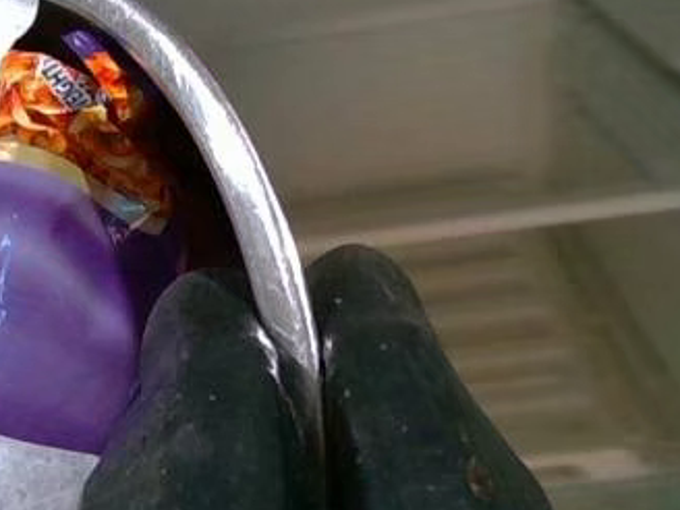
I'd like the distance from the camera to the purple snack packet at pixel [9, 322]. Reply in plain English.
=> The distance from the camera to the purple snack packet at pixel [9, 322] is 4 in.
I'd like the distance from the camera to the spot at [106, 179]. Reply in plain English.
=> The spot at [106, 179] is at a depth of 4 in.
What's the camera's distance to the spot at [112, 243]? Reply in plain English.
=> Along the camera's viewing axis, the spot at [112, 243] is 4 in out.
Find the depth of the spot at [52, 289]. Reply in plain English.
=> Seen from the camera, the spot at [52, 289] lies at a depth of 4 in.
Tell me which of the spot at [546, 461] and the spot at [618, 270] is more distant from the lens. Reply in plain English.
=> Of the two, the spot at [546, 461] and the spot at [618, 270], the farther is the spot at [618, 270].
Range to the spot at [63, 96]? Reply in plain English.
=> The range from the camera to the spot at [63, 96] is 4 in.
